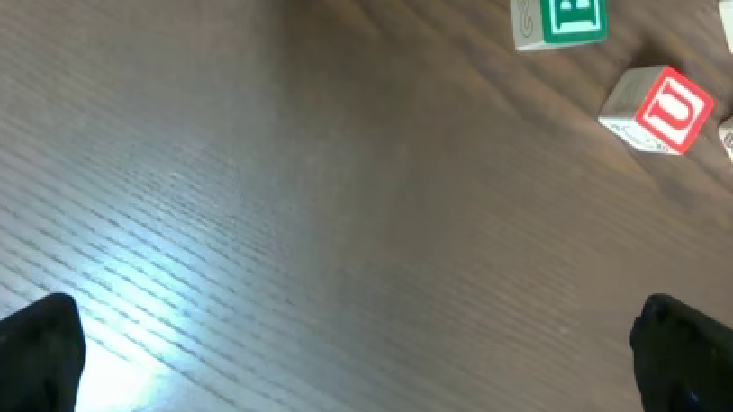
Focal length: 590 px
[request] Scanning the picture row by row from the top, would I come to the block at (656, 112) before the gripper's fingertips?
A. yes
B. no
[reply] A. yes
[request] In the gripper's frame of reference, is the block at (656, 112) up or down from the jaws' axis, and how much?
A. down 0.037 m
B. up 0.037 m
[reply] A. down 0.037 m
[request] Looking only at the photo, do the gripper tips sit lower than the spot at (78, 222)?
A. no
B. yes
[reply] B. yes
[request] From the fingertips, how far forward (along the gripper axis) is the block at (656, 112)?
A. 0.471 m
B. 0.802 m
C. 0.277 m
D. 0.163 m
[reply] D. 0.163 m
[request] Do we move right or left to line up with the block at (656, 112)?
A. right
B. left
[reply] A. right
